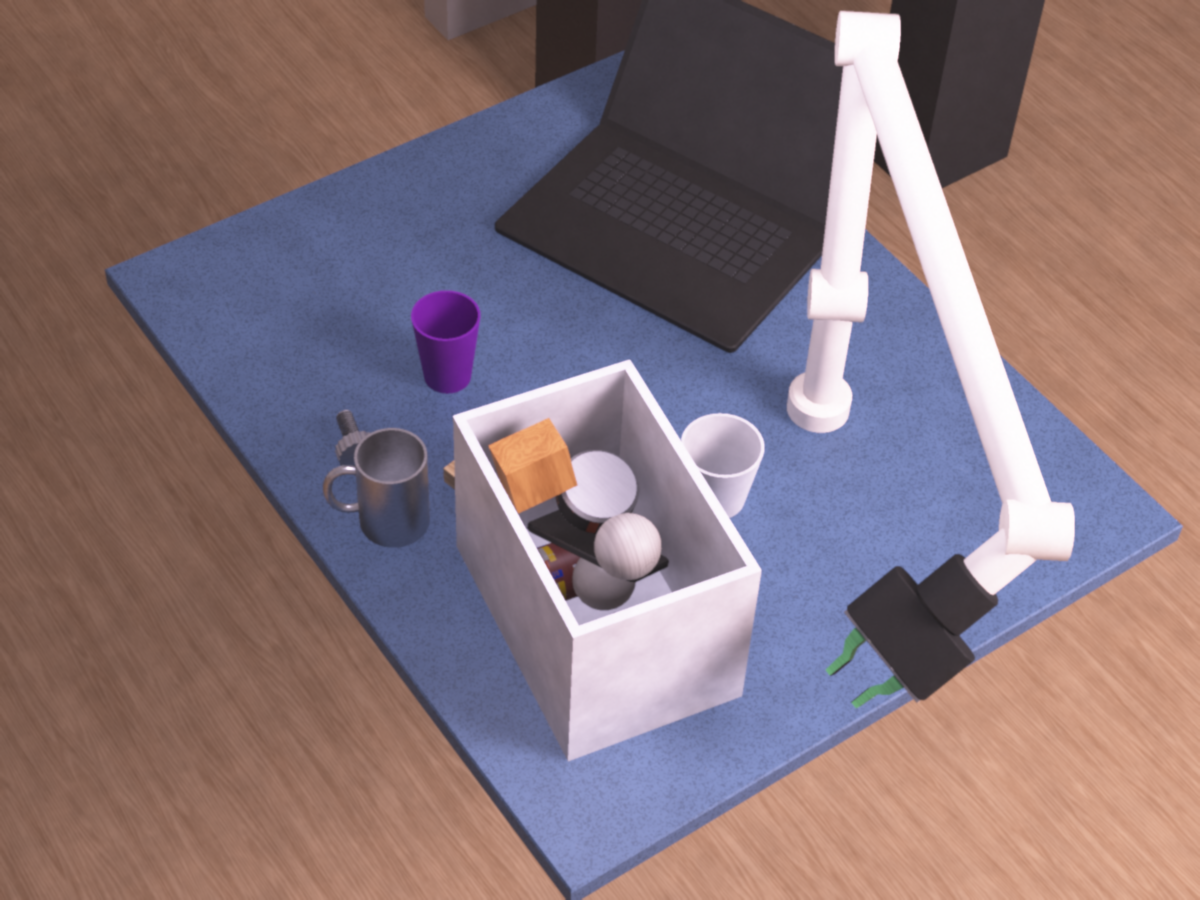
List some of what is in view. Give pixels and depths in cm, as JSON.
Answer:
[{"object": "ball", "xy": [600, 587], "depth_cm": 222.0}, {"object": "cup", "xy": [725, 456], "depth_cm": 241.8}]

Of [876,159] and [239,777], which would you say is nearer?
[239,777]

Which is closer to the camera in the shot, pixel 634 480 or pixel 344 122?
pixel 634 480

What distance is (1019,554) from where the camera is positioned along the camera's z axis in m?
2.006

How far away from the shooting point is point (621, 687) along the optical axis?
213.1cm

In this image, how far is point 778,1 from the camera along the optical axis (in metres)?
4.178

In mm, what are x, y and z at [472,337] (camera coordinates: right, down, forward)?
(-145, -128, 2443)

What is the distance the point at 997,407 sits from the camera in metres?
2.044

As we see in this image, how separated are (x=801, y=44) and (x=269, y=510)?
1.180 m

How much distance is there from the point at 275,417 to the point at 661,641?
0.617m

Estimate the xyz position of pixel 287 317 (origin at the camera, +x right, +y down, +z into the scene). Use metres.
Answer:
(-0.375, -0.159, 2.578)

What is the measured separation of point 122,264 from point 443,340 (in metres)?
0.467

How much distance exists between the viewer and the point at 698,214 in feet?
8.857

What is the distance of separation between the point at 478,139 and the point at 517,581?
2.735ft

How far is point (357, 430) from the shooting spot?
2.431 m

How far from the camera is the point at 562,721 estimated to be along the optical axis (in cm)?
216.4

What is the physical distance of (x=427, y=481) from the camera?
2327 mm
